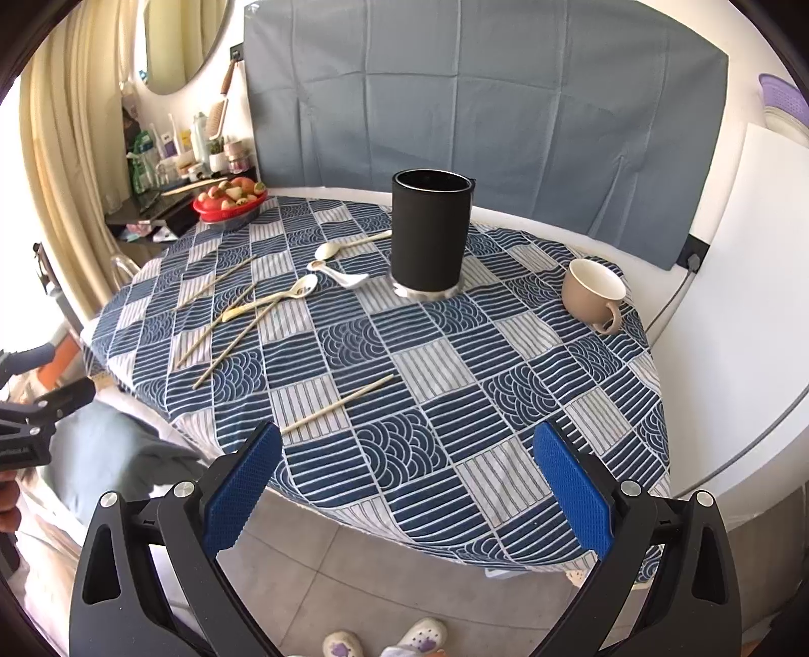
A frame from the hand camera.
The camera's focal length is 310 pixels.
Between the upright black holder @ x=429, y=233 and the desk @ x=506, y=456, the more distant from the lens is the upright black holder.
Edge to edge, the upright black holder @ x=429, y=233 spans 10 centimeters.
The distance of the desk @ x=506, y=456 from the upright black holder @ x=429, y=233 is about 27 centimeters.
